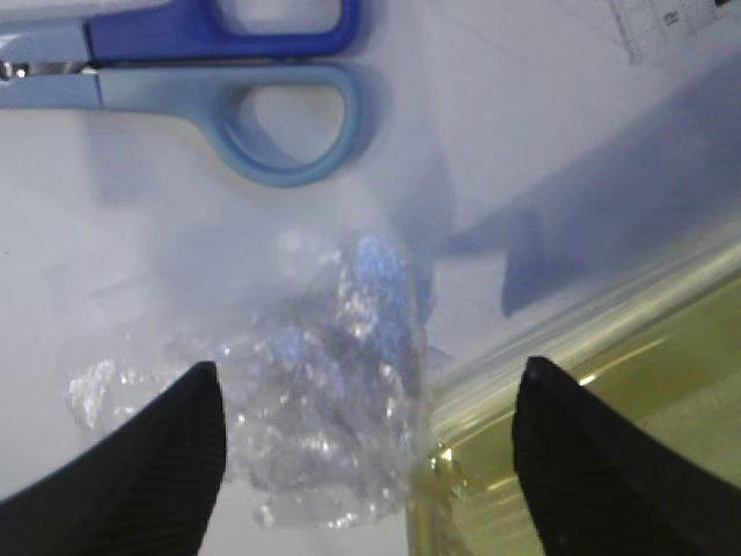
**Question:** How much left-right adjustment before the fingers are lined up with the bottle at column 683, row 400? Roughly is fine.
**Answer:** 9 centimeters to the right

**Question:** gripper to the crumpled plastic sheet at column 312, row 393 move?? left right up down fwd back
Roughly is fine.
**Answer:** 2 centimeters to the left, 3 centimeters down, 3 centimeters forward

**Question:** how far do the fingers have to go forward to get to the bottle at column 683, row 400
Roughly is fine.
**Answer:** 3 centimeters

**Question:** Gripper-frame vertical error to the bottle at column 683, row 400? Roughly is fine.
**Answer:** 3 centimeters down

